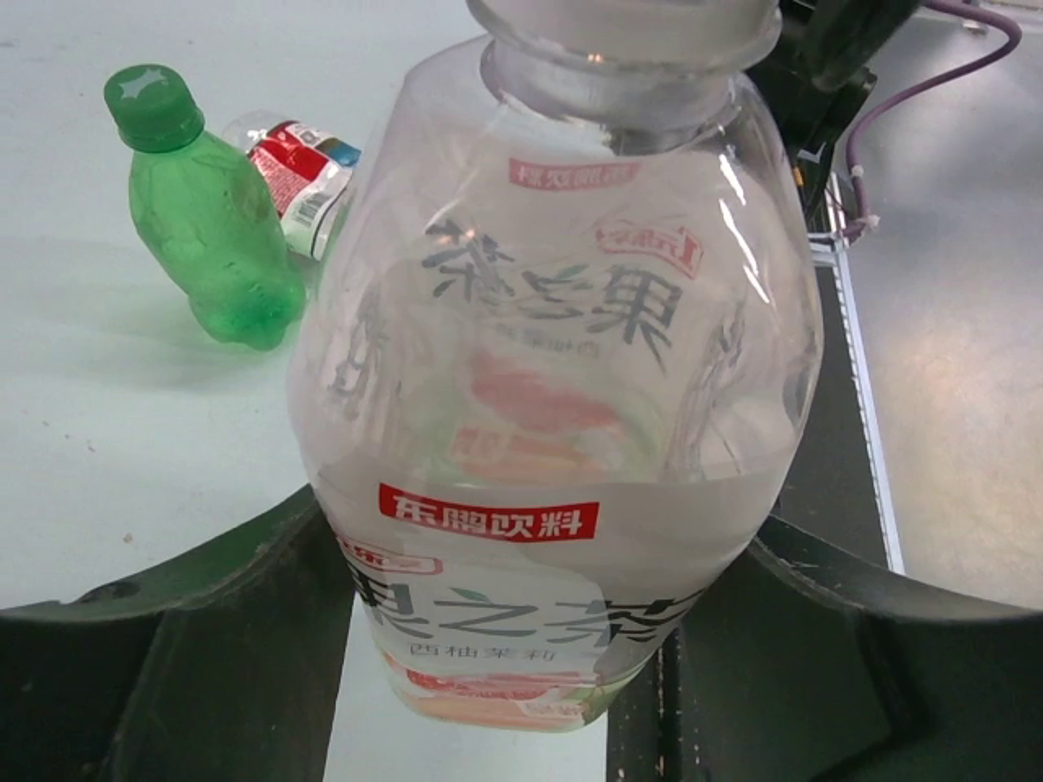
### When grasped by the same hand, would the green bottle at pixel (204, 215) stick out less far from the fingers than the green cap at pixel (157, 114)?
no

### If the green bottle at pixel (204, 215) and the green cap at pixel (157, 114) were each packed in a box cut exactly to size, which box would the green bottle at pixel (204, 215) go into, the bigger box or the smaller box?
the bigger box

